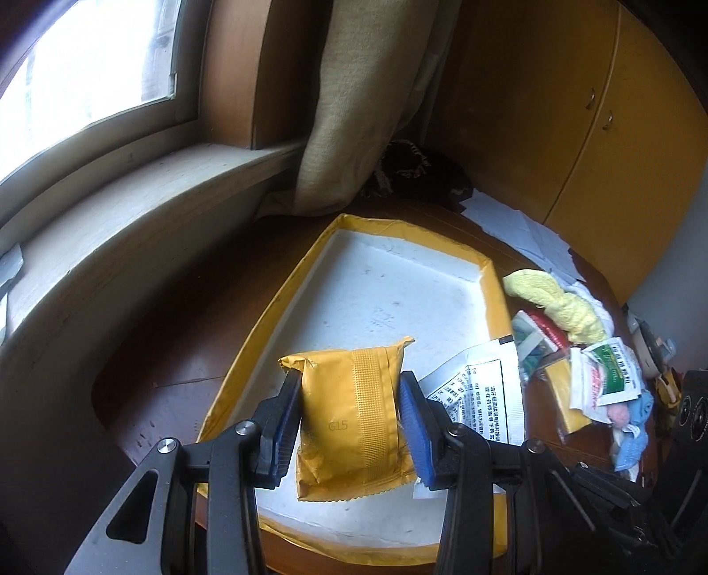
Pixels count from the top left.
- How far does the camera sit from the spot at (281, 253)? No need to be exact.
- 29 cm
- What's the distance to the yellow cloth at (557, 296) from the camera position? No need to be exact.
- 25 cm
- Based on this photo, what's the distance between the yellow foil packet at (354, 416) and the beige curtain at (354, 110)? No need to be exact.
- 28 cm
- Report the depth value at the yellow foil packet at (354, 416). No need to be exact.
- 11 cm
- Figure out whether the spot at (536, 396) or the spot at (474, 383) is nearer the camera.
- the spot at (474, 383)
